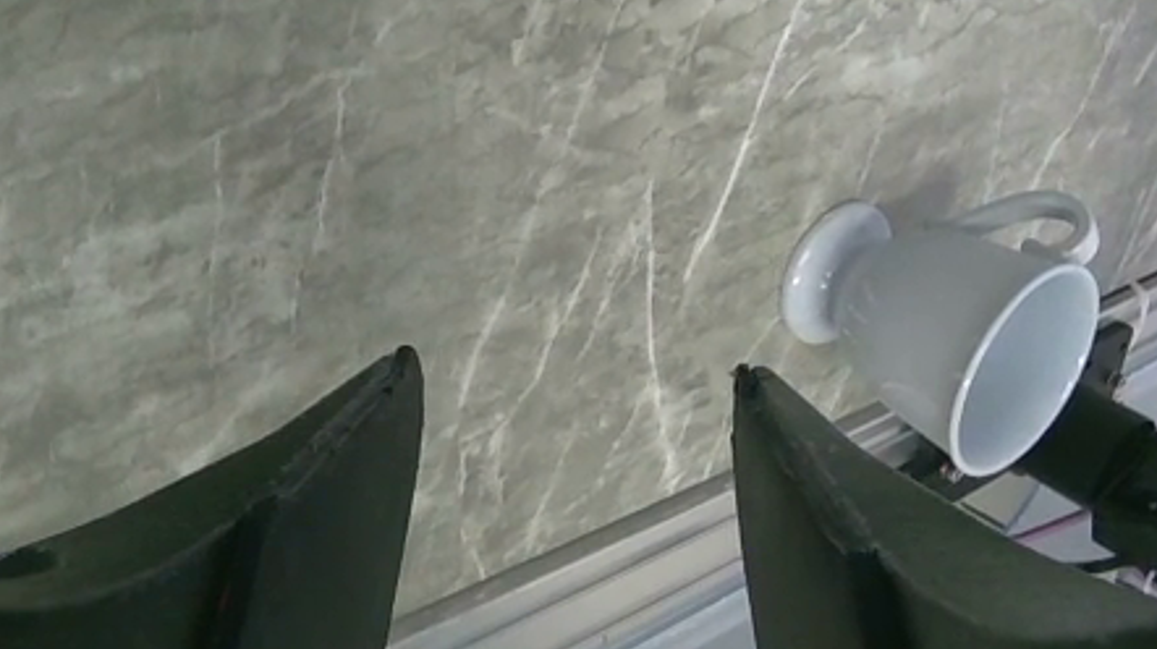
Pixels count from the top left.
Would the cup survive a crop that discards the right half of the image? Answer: No
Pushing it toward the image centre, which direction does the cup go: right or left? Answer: Left
